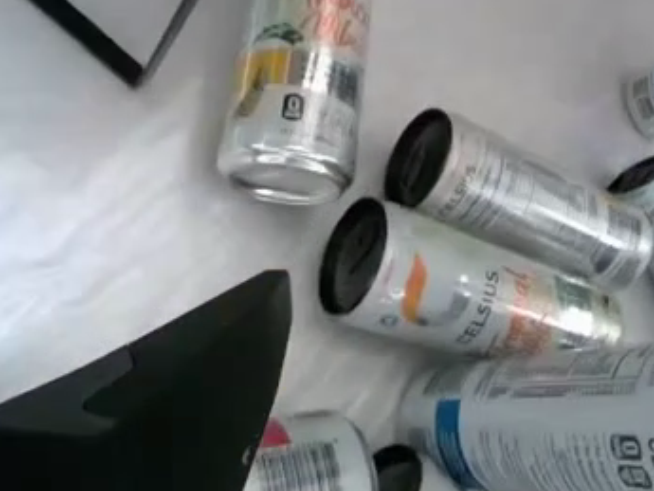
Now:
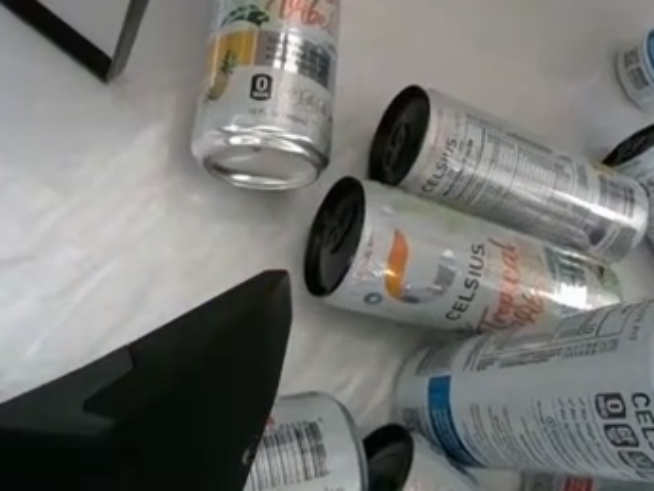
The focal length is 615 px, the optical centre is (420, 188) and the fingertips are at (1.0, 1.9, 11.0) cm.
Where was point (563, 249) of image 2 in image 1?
[570, 276]
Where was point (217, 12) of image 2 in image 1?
[249, 26]
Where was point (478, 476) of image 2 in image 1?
out of view
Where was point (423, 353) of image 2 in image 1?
[431, 373]
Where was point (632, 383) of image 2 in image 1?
[649, 428]
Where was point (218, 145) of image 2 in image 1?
[246, 162]
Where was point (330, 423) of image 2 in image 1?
[344, 444]
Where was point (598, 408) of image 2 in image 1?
[612, 448]
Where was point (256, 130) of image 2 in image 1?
[283, 149]
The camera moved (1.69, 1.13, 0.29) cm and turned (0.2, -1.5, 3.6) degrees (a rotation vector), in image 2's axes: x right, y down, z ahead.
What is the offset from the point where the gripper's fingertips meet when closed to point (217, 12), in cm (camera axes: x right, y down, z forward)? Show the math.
Same point in image 1: (249, 26)
Lens distortion: small
Corrected for the turn = (249, 26) rotated by (-0.2, 1.5, -3.6) degrees = (257, 40)
Parallax in x = 257 - 217 = 40 px
Pixels from centre = 257 - 420 = -163 px
Depth = (focal length × move right - pixels from centre × move ahead) / parallax = (615 × 1.69 - (-163) × 0.29) / 40 = (1039.35 - (-47.27)) / 40 = 1086.62 / 40 = 27.2 cm
Right of the camera = (x - centre x) × depth / focal length = (217 - 420) × 27.2 / 615 = -9.0 cm
Down from the camera = (y - centre y) × depth / focal length = (12 - 188) × 27.2 / 615 = -7.8 cm
Offset = (right, down, depth) - fingertips = (-9.0, -7.8, 27.2) - (1.0, 1.9, 11.0) = (-10.0, -9.7, 16.2) cm
If I closed now, would that point be between the fingertips? no
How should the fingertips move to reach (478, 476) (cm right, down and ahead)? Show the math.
Same point in image 1: out of view, so can't triangulate
Depth by eye ≈ 30.1 cm
Right of the camera = (x - centre x) × depth / focal length = (478 - 420) × 30.1 / 615 = 2.8 cm
Down from the camera = (y - centre y) × depth / focal length = (476 - 188) × 30.1 / 615 = 14.1 cm
Offset = (right, down, depth) - fingertips = (2.8, 14.1, 30.1) - (1.0, 1.9, 11.0) = (1.8, 12.2, 19.1) cm
If I closed now, would that point be between the fingertips? no
